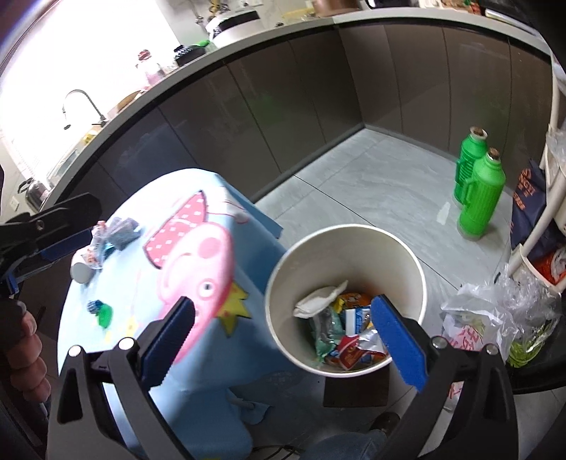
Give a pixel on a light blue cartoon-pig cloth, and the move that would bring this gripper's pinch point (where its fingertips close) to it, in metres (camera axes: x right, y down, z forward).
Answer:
[142, 301], offset (-0.172, 0.042, 0.083)

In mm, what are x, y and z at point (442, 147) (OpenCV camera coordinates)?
(831, -467, 848)

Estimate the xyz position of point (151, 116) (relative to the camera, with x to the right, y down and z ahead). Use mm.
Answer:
(-533, -478, 654)

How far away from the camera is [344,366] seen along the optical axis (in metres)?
0.287

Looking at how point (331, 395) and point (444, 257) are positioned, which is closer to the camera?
point (331, 395)

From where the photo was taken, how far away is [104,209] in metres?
0.722

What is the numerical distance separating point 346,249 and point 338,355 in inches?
6.55

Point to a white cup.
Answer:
[81,271]

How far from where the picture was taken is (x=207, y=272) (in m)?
0.200

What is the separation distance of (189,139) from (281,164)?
1.695 feet

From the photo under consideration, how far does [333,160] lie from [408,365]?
1.240 m

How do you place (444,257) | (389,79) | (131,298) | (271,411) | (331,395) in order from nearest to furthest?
(131,298) < (331,395) < (271,411) < (444,257) < (389,79)

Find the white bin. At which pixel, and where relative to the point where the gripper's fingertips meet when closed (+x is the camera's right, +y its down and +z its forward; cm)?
[345,230], offset (8.4, -4.4, 16.5)

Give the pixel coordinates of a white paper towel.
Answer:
[320, 299]

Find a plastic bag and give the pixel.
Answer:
(488, 318)

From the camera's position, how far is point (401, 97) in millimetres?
853

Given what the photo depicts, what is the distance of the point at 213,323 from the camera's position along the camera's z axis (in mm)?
170

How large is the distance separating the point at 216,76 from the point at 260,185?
61.4 centimetres

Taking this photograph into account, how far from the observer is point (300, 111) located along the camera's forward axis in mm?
1000

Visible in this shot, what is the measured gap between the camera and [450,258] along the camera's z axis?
0.619 metres

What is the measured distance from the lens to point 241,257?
24.2cm

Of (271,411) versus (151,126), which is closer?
(271,411)
